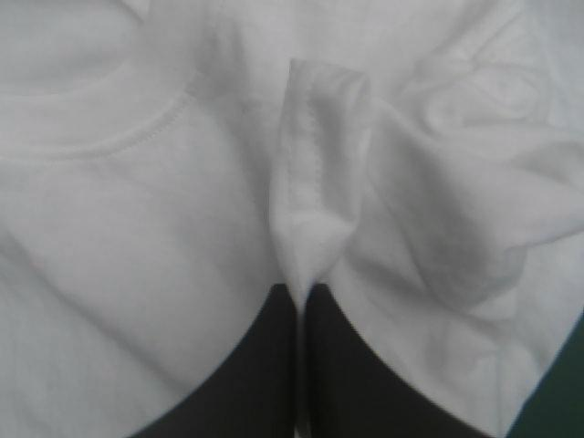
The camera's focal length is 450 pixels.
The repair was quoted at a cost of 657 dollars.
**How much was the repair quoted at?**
The repair was quoted at 657 dollars.

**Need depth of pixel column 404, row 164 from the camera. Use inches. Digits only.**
5.6

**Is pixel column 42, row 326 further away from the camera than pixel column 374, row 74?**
Yes.

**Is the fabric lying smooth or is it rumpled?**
Rumpled, with loose folds

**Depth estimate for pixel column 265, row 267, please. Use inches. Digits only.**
6.2

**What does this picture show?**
A close-up of crumpled white fabric that looks like a T-shirt, with dark gripper fingers at the bottom and a dark green area in the lower right corner.

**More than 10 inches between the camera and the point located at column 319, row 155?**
No.

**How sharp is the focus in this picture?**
Soft and slightly blurry

